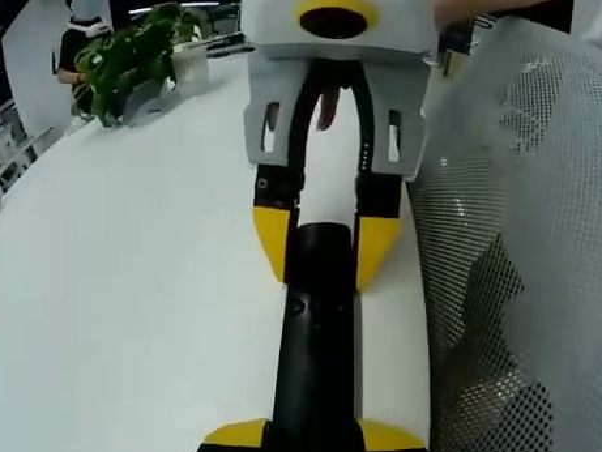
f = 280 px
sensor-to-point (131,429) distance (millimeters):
104
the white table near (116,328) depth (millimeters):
154
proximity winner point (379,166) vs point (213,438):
point (213,438)
